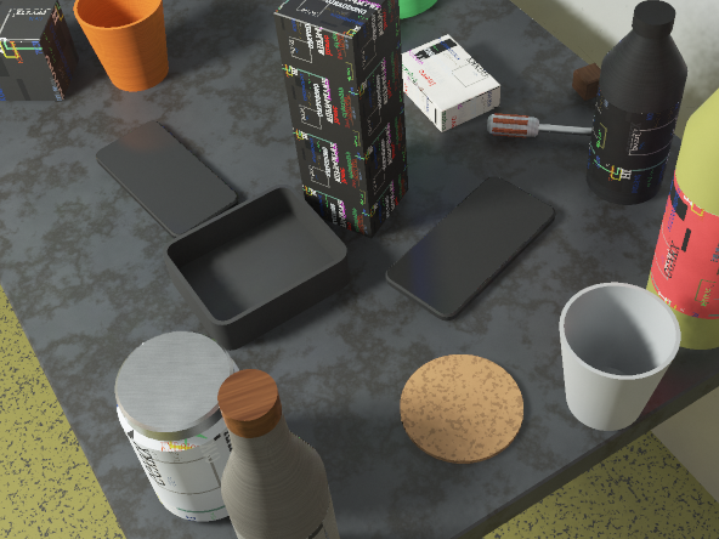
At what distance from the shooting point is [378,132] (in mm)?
792

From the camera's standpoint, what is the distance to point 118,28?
0.930m

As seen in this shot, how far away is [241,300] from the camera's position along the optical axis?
82.8cm

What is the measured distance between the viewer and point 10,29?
0.959m

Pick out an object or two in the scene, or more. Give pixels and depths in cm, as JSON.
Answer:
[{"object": "cup", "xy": [128, 45], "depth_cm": 94.9}, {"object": "screwdriver", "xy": [527, 126], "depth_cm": 91.1}, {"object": "bottle", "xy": [272, 474], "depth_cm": 53.5}, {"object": "jar", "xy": [179, 419], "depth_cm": 61.7}]

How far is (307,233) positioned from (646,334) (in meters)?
0.299

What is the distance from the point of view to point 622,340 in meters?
0.739

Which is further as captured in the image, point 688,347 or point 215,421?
point 688,347

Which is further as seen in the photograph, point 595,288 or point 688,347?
point 688,347

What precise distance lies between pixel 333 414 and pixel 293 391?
0.038m

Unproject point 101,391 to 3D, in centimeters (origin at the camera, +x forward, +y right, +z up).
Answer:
(78.6, -20.0, -9.5)

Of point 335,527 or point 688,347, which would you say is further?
point 688,347

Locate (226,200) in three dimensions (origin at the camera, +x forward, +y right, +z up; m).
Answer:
(0.891, -0.117, 0.060)

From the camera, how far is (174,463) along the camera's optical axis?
639mm

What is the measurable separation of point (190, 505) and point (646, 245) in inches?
16.64

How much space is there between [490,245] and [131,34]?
0.390 metres

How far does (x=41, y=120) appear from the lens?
3.239 ft

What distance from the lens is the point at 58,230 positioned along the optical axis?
895 mm
